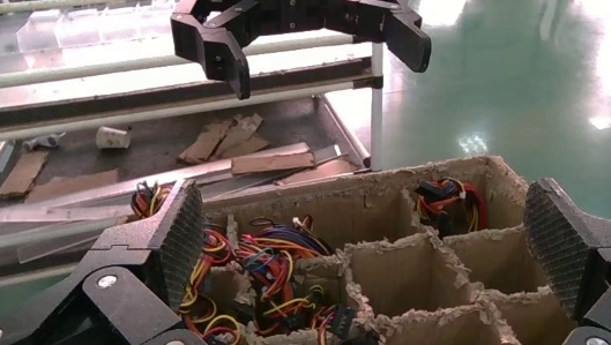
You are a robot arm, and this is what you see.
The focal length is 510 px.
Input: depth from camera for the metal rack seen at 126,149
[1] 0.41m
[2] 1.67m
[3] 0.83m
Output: 2
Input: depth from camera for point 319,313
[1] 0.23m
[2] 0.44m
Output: 2
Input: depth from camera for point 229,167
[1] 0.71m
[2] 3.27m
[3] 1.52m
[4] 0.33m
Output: 3
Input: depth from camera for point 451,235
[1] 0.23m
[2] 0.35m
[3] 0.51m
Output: 3
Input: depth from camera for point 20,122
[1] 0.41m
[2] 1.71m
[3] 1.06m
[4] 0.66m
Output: 3
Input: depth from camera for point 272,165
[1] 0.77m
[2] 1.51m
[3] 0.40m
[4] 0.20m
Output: 2
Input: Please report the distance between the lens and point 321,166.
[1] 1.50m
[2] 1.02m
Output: 1
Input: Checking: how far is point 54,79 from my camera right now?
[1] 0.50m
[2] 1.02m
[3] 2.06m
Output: 2
